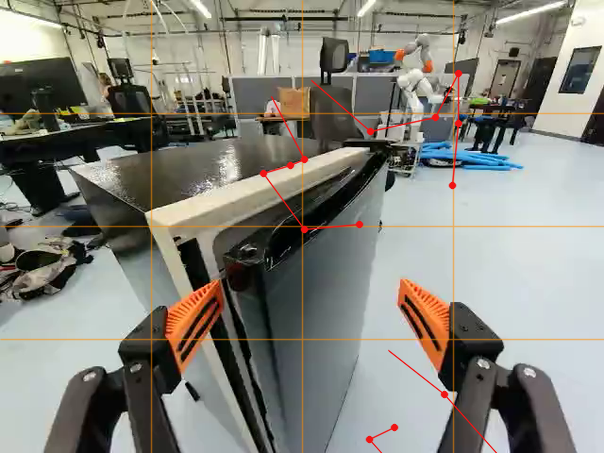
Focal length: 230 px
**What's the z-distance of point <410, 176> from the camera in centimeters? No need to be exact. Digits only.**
297

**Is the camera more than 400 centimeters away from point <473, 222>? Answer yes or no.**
no

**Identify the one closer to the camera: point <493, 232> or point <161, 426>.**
point <161, 426>

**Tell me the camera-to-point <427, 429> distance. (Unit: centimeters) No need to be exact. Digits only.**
68

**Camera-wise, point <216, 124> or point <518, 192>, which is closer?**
point <518, 192>

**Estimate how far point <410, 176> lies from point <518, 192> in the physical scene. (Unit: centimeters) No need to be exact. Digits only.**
114

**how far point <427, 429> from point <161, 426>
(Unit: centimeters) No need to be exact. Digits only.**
89

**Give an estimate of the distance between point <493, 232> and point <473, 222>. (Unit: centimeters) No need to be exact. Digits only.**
18

